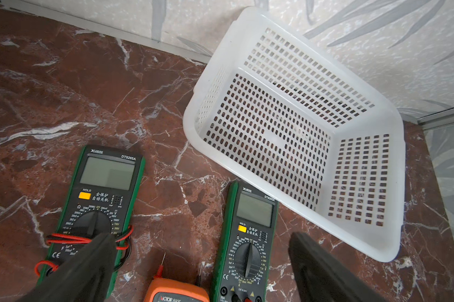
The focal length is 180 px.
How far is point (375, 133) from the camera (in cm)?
35.6
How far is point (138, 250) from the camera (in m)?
0.262
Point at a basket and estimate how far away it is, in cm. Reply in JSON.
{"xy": [273, 134], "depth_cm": 37.1}
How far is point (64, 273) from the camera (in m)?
0.067
